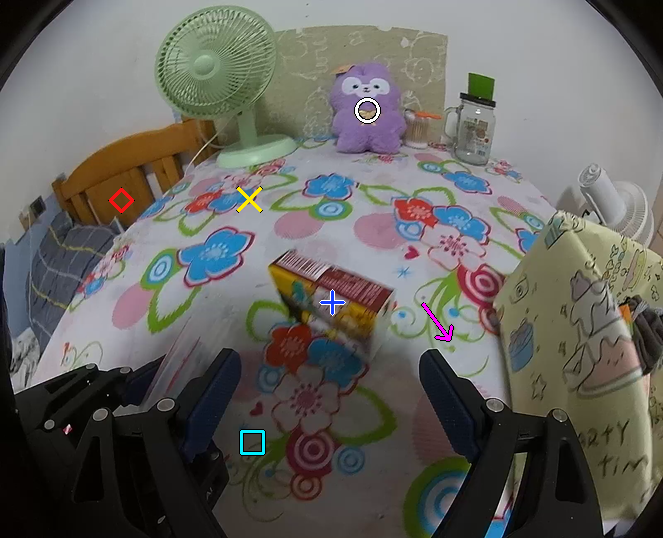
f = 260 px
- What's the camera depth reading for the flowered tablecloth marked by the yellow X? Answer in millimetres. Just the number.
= 318
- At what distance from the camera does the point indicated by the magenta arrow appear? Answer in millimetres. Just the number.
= 160
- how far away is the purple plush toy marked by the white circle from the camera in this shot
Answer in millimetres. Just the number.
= 375
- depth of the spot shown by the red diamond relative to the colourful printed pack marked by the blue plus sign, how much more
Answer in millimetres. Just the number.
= 507
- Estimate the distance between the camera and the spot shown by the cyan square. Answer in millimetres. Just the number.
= 122
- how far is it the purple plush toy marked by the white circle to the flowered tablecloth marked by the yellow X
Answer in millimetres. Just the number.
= 268
